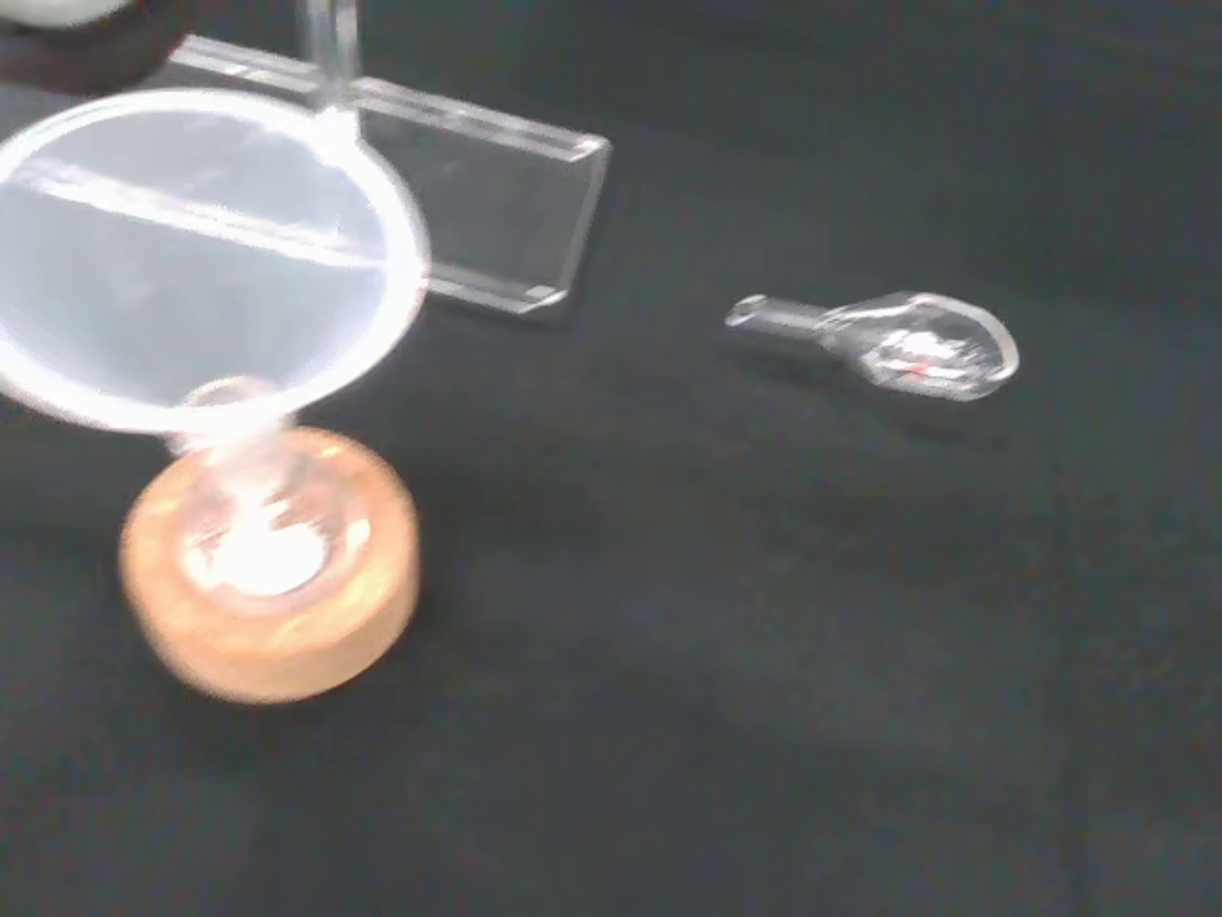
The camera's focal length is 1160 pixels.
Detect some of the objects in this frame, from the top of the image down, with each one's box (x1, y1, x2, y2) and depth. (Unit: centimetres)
clear acrylic stand: [0, 0, 611, 317]; 47.5 cm
clear glass flask: [726, 292, 1020, 401]; 44.5 cm
round wooden stand: [120, 428, 420, 703]; 32.7 cm

